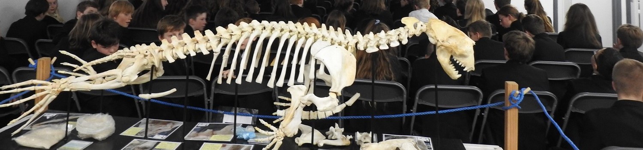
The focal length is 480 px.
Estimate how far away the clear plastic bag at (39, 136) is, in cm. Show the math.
Endpoints: (12, 139), (66, 126)
True span ≈ 34.3 cm
Span in pixels = √((66 − 12)² + (139 − 126)²) = 56 px
Distance from the camera = focal length × true span ÷ span in pixels = 480 × 34.3 ÷ 56 = 294.0 cm
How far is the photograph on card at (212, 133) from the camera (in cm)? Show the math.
Endpoints: (186, 134), (233, 135)
True span ≈ 32.3 cm
Span in pixels = √((233 − 186)² + (135 − 134)²) = 47 px
Distance from the camera = focal length × true span ÷ span in pixels = 480 × 32.3 ÷ 47 = 329.9 cm
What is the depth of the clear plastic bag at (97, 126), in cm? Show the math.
Endpoints: (75, 127), (115, 127)
True span ≈ 25.9 cm
Span in pixels = 115 − 75 = 40 px
Distance from the camera = focal length × true span ÷ span in pixels = 480 × 25.9 ÷ 40 = 310.8 cm
